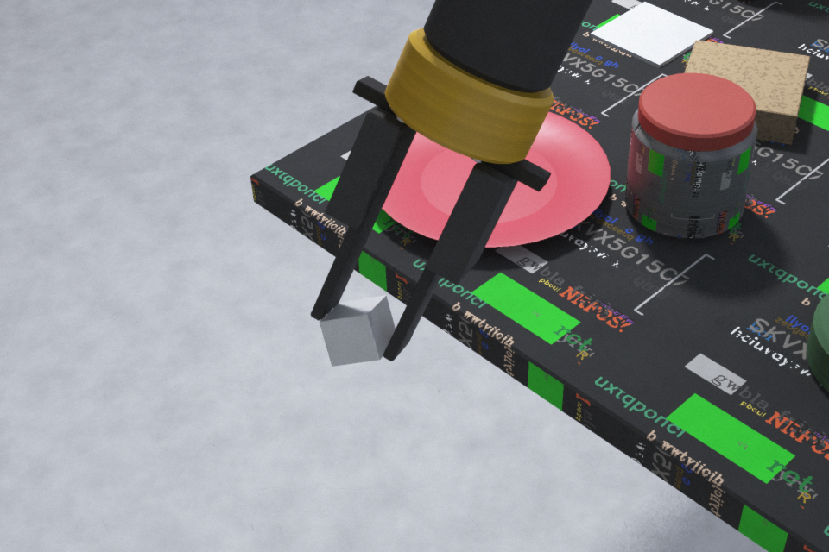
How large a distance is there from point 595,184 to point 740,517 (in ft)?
1.002

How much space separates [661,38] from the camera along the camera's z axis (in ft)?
3.761

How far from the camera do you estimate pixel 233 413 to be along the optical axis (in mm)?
1883

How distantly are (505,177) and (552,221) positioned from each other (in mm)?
431

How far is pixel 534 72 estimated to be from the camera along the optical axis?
1.610ft

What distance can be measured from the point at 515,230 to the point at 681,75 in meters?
0.168

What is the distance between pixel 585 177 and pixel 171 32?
1916mm

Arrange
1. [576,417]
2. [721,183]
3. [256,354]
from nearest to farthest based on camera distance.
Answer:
[576,417] → [721,183] → [256,354]

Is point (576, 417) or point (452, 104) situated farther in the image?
point (576, 417)

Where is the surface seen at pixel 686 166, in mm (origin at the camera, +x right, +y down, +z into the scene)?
(192, -77, 890)

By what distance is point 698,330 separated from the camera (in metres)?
0.866

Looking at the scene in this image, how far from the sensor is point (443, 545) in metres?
1.691

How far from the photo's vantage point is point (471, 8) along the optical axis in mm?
481

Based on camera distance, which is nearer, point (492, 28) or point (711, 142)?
point (492, 28)

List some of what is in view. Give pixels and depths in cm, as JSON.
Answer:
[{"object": "jar", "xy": [691, 155], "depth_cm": 88.6}]

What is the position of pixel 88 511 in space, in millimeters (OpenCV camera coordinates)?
(-452, 327, 1753)

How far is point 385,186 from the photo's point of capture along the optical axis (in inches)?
21.36

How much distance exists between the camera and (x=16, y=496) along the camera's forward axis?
1.778m
